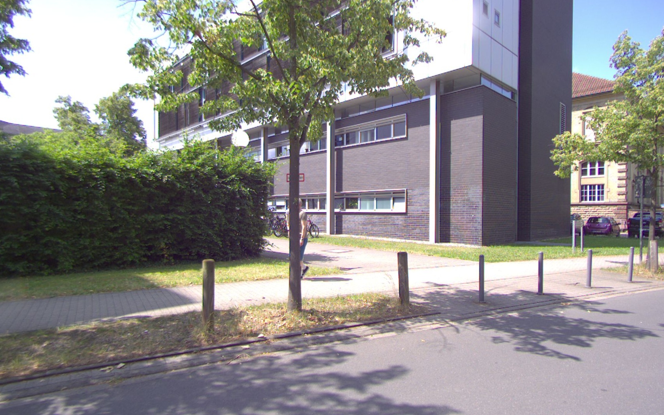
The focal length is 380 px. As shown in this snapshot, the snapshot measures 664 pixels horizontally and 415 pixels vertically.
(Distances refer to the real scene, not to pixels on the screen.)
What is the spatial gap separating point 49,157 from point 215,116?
5714 mm

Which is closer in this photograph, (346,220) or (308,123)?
(308,123)

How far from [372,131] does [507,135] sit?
702 cm

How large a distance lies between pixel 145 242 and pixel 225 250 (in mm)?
2150

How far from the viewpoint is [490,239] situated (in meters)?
17.8

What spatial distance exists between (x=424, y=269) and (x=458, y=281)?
1.40 metres

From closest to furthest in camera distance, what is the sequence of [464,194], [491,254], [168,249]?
1. [168,249]
2. [491,254]
3. [464,194]

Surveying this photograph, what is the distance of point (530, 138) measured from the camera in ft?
71.9

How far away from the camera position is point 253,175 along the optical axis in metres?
11.8

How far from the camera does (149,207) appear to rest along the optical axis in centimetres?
1005

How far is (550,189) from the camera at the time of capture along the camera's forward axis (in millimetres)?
24556

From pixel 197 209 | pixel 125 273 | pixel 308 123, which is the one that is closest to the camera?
pixel 308 123

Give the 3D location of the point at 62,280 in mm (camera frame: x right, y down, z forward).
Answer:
(-5145, 1330, 7196)

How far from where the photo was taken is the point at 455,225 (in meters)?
18.1

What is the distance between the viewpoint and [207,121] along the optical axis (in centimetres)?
526

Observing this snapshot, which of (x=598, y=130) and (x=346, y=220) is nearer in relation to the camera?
(x=598, y=130)

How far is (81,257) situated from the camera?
9.08m

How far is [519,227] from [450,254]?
38.0 feet

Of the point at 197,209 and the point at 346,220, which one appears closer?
the point at 197,209

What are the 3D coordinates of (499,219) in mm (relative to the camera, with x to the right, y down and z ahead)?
(8189, 567, 18862)

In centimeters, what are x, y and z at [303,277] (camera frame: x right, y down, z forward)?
(-61, 145, 822)

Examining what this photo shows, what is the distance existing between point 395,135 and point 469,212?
5717 mm

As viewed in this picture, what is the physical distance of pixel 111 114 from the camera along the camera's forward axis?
5165cm
